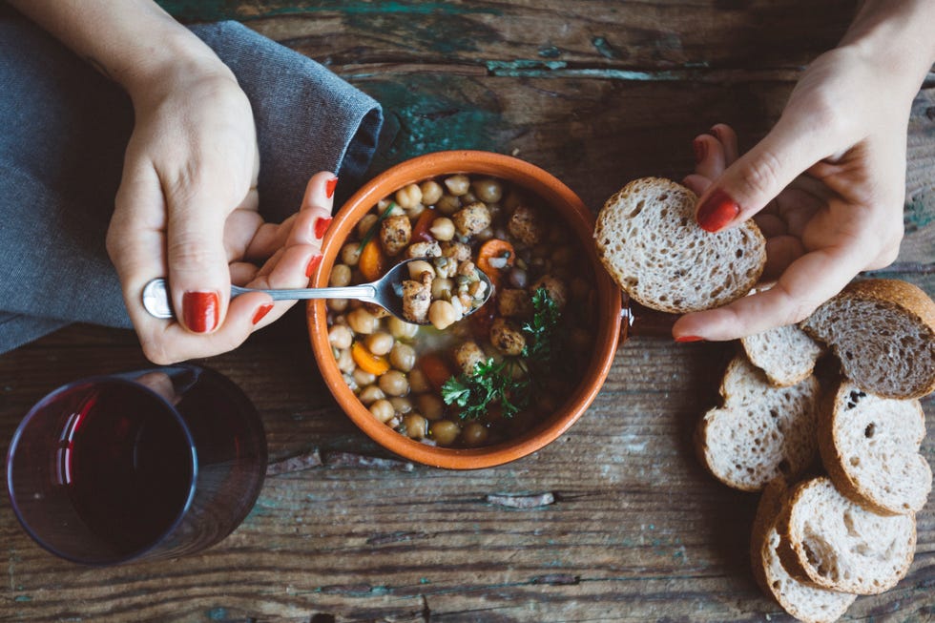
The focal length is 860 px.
longest dimension the slice of bread located at [675, 250]
Use cm. Answer in a sentence. I make the slice of bread located at [675, 250] about 8.1 cm.
What size is the metal spoon located at [361, 292] along its longest edge, in cm? Tell me briefly. Around 16.7 cm, longest side.
How wide does the slice of bread located at [675, 250] measure, in cm? Tell me briefly. Close to 5.7 cm.
Edge to edge, how wide is the terracotta bowl located at [580, 231], in cm? Tell me briefly. About 15.0 cm, judging by the image.
